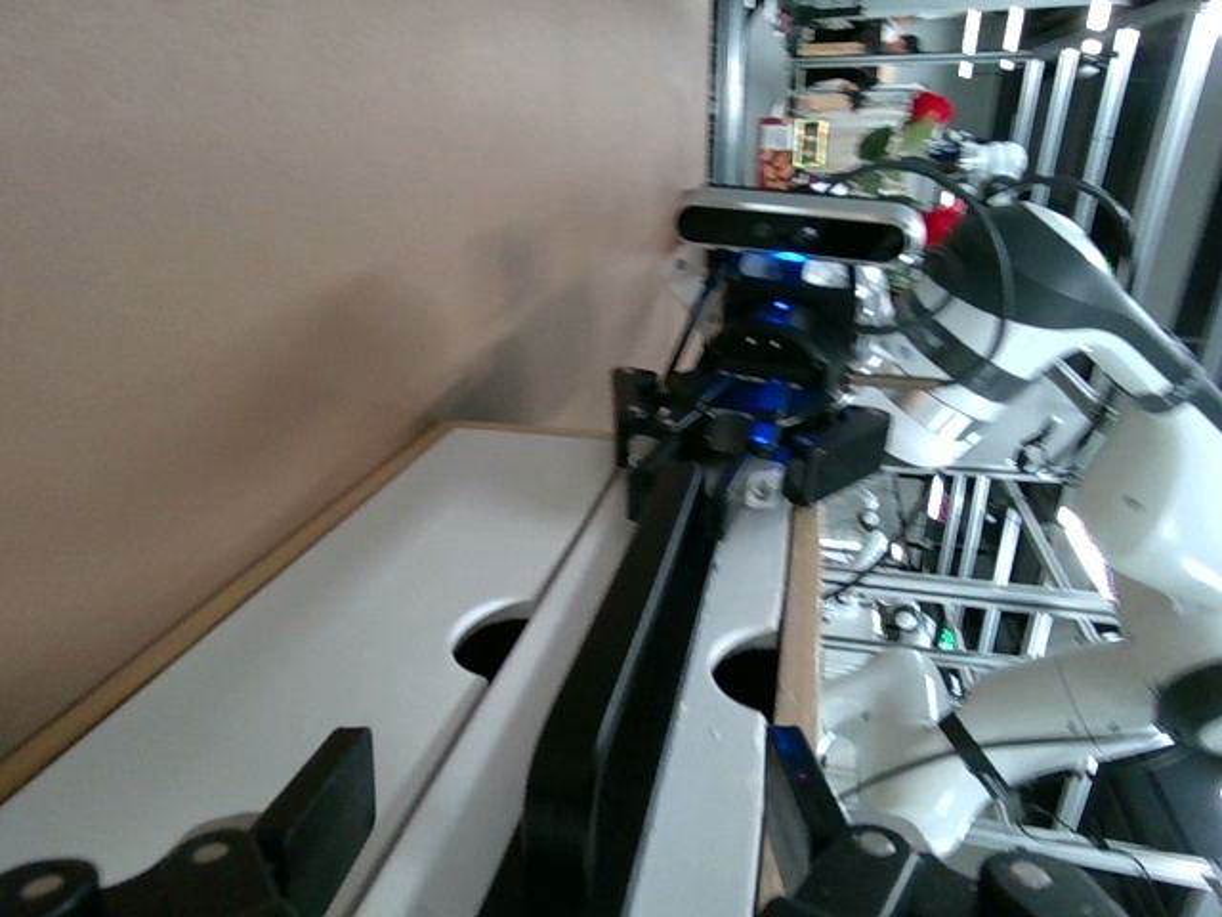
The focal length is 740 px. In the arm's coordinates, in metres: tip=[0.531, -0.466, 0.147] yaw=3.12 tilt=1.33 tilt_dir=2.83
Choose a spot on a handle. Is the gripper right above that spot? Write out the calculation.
Handle: at (611, 707)
Going straight down, the gripper lands at: (36, 656)
Offset right in the image ~ -0.001 m
Offset up in the image ~ 0.012 m (measured in the arm's xy plane; from this camera angle, the point appears below the landing spot)
Image right, in the arm's axes = (cos(yaw), sin(yaw)) = (cos(3.12), sin(3.12)) = (-1.000, 0.022)
Image up, in the arm's axes = (-sin(yaw), cos(yaw)) = (-0.022, -1.000)
Move = offset right * image right + offset up * image up = -0.001 * (-1.000, 0.022) + 0.012 * (-0.022, -1.000) = (0.001, -0.012) m
New position = tip + move = (0.531, -0.466) + (0.001, -0.012) = (0.532, -0.478) m
Length of the move = sqrt(0.001**2 + (-0.012)**2) = 0.012 m
Lined up (within 0.02 m)? 0.012 < 0.02, so yes
